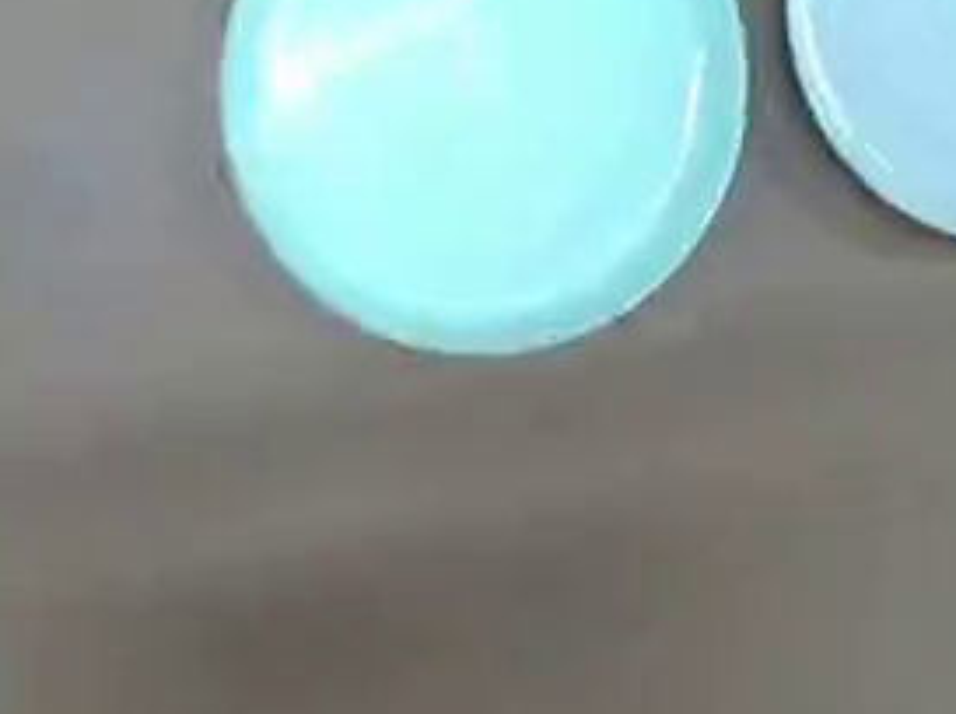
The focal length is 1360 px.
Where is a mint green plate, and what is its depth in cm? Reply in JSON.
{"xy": [488, 54], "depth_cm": 49.2}
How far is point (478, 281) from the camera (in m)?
0.50
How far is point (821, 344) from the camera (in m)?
0.51
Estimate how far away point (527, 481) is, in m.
0.51
